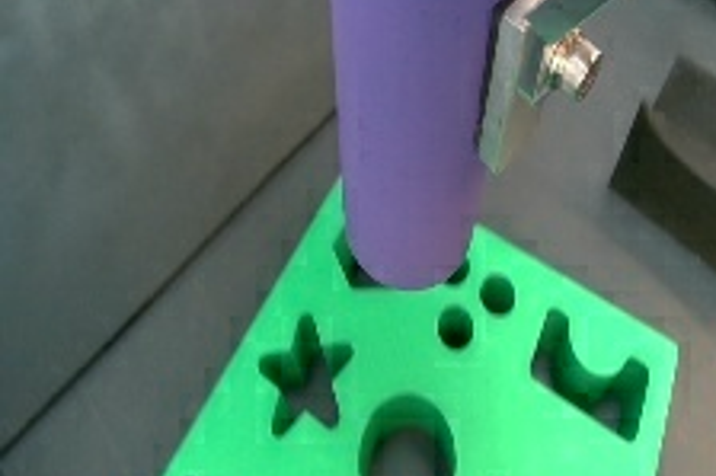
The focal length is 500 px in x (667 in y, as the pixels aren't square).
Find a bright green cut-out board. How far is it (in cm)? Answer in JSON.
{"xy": [337, 442], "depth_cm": 27.4}
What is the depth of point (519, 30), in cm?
11.9
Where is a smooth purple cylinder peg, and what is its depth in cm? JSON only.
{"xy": [423, 59], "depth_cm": 13.1}
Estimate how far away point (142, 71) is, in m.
0.362
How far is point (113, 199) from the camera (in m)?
0.353
